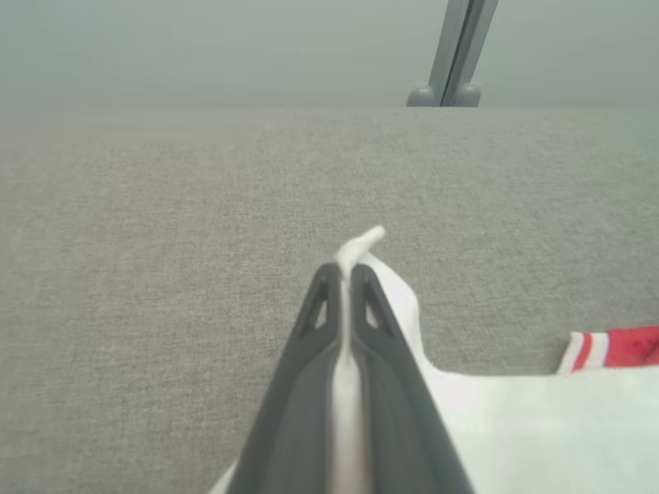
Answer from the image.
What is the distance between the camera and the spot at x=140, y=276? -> 177 mm.
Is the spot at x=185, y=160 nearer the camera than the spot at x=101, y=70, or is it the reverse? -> The spot at x=185, y=160.
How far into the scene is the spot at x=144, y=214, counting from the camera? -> 204 mm.
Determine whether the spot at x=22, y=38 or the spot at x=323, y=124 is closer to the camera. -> The spot at x=323, y=124.
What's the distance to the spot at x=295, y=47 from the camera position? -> 509 mm.
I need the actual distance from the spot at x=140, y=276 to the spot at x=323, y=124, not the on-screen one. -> 158 mm.
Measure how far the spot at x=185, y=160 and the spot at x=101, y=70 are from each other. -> 374 mm.
